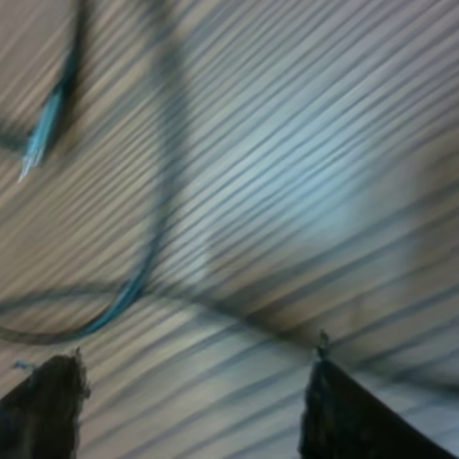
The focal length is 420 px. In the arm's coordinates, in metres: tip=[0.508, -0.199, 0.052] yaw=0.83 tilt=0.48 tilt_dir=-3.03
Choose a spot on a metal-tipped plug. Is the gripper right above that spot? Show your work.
Metal-tipped plug: pixel (41, 130)
Going straight down, the gripper lands at: (258, 306)
Gap right in the image ~ -0.093 m
Gap up in the image ~ 0.064 m
Image right, in the arm's axes = (cos(yaw), sin(yaw)) = (cos(0.83), sin(0.83)) = (0.675, 0.738)
Image up, in the arm's axes = (-sin(yaw), cos(yaw)) = (-0.738, 0.675)
Move = gap right * image right + gap up * image up = -0.093 * (0.675, 0.738) + 0.064 * (-0.738, 0.675) = (-0.110, -0.025) m
Goal = tip + move = (0.508, -0.199) + (-0.110, -0.025) = (0.398, -0.224) m
Length of the move = sqrt((-0.110)**2 + (-0.025)**2) = 0.113 m
Lined up (within 0.02 m)? 0.113 >= 0.02, so no
